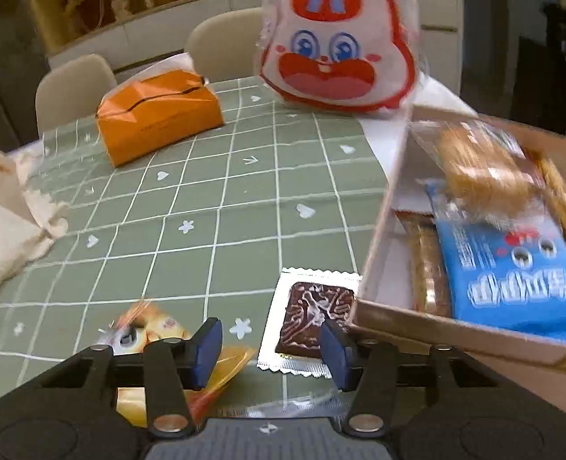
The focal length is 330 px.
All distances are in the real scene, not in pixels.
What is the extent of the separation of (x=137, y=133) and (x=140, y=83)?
6.9 centimetres

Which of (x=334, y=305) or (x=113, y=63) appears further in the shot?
(x=113, y=63)

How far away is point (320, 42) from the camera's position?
13.23 inches

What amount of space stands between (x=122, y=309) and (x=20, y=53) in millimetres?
1630

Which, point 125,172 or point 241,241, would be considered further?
point 125,172

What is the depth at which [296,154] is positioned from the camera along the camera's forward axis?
0.327m

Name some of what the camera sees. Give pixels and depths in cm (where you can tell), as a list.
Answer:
- open cardboard box [483,338]: 10.3 cm
- clear-wrapped chocolate biscuit [312,318]
- rabbit-face bag [338,43]: 32.8 cm
- orange tissue box [158,114]: 36.1 cm
- blue packet [518,285]

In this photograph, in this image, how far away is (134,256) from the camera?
0.251m

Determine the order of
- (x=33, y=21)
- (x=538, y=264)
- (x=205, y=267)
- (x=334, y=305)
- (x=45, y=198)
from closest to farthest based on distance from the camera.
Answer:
(x=538, y=264) → (x=334, y=305) → (x=205, y=267) → (x=45, y=198) → (x=33, y=21)

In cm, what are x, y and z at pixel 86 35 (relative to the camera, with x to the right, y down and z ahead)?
(-77.3, -79.8, 99.0)

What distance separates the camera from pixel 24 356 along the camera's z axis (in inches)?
7.27

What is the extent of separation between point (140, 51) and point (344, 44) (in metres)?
1.057

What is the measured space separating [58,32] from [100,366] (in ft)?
5.309

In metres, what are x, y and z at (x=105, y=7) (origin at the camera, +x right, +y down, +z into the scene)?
(-0.760, -0.994, 1.051)

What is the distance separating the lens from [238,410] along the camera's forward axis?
0.502ft

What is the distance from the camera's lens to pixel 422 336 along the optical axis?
115mm

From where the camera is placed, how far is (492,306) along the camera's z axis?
0.130 meters

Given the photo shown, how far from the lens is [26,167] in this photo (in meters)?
0.472
